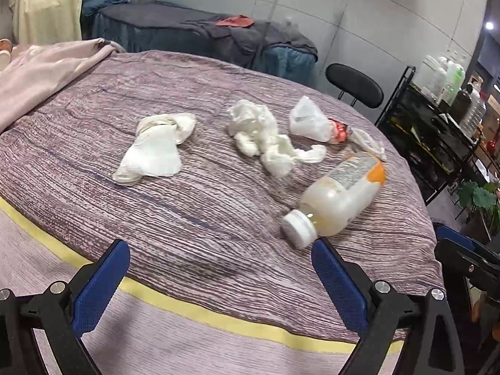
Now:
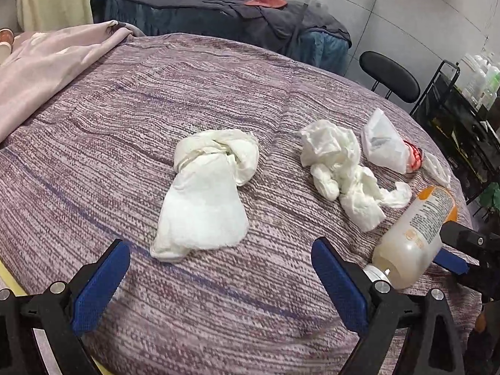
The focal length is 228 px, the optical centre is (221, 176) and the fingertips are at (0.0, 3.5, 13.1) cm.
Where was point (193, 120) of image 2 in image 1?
[154, 109]
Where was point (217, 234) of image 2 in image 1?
[158, 169]
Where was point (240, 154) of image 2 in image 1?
[180, 124]
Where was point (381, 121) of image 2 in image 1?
[306, 104]
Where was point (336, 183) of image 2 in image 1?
[255, 144]
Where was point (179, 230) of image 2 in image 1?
[133, 165]
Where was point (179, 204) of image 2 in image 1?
[135, 154]
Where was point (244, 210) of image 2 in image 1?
[179, 158]
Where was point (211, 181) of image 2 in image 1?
[158, 141]
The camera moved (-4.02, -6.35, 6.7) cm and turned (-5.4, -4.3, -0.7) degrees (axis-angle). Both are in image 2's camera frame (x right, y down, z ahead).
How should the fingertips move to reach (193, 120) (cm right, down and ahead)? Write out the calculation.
Same point in image 1: (154, 109)
Lens distortion: too large to triangulate
Depth by eye: about 22.6 cm
Right of the camera: about -2.9 cm
Down from the camera: about -5.7 cm
From the fingertips = (right, down, depth) - fingertips = (-2.9, -5.7, 22.6) - (0.0, 3.5, 13.1) = (-2.9, -9.2, 9.5) cm
Between the fingers? no
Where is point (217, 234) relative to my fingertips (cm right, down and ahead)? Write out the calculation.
Same point in image 1: (158, 169)
Lens distortion: small
Corrected for the turn = (158, 169) rotated by (5.4, 4.3, 0.7) degrees = (176, 147)
Parallax in y = 147 - 234 = -87 px
Pixels from centre = 147 - 176 = -29 px
Depth = (focal length * move down - pixels from centre * move ahead) / parallax = (228 * (-6.35) - (-29) * 6.7) / (-87) = (-1447.8 - (-194.3)) / (-87) = -1253.5 / (-87) = 14.4 cm
Right of the camera = (x - centre x) * depth / focal length = (217 - 221) * 14.4 / 228 = -0.3 cm
Down from the camera = (y - centre y) * depth / focal length = (234 - 176) * 14.4 / 228 = 3.7 cm
From the fingertips = (right, down, depth) - fingertips = (-0.3, 3.7, 14.4) - (0.0, 3.5, 13.1) = (-0.3, 0.2, 1.3) cm
Between the fingers? maybe
